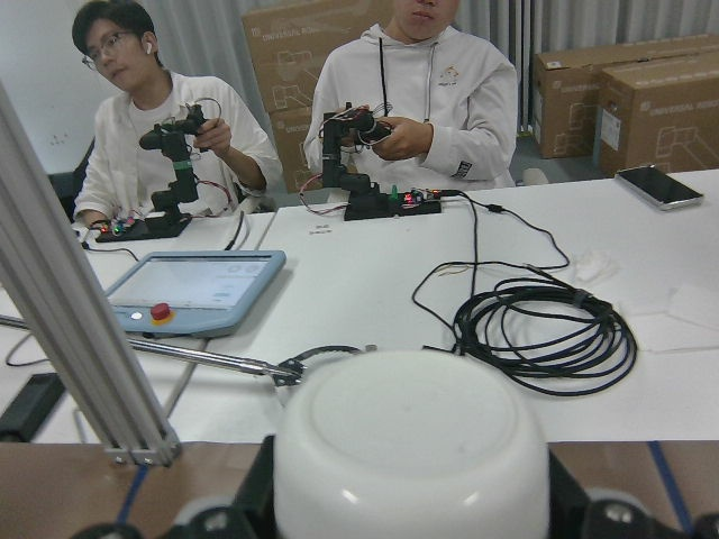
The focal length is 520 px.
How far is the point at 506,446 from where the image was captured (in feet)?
0.358

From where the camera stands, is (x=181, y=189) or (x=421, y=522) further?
(x=181, y=189)

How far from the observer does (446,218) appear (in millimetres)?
1009

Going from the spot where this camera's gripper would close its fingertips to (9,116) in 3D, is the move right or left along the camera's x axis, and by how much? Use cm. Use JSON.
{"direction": "left", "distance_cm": 24.2}

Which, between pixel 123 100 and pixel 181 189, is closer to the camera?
pixel 181 189

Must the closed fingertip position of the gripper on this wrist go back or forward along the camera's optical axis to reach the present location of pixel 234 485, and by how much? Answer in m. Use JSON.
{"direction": "forward", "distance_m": 0.327}

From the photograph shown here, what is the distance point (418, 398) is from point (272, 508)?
43 millimetres

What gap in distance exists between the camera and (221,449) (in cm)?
52.0

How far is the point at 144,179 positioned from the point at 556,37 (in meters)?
2.470

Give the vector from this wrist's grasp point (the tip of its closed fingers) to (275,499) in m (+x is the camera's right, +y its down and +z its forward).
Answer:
(-0.031, -0.005, -0.041)

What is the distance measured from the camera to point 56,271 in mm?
388

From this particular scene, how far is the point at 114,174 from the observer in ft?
4.938

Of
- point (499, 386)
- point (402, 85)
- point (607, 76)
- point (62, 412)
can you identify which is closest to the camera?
point (499, 386)

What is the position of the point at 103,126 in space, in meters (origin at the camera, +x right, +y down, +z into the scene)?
(-0.726, -0.403, 1.468)

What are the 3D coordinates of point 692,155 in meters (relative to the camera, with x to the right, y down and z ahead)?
(1.514, -0.523, 2.382)

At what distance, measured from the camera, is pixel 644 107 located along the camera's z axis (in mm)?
2268

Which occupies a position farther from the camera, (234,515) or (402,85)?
(402,85)

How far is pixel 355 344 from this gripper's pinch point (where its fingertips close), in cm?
58.7

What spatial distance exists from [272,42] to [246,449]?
249.9 cm

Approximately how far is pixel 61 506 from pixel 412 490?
527 millimetres

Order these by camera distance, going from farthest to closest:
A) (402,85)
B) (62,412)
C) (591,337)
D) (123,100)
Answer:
1. (123,100)
2. (402,85)
3. (62,412)
4. (591,337)

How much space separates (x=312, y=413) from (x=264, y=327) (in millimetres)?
707

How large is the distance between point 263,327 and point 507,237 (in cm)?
44.7

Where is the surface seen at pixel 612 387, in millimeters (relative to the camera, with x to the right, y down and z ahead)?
(295, 139, 614)

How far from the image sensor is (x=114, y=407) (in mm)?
471

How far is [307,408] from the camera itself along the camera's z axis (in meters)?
0.119

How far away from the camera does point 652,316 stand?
70.2 centimetres
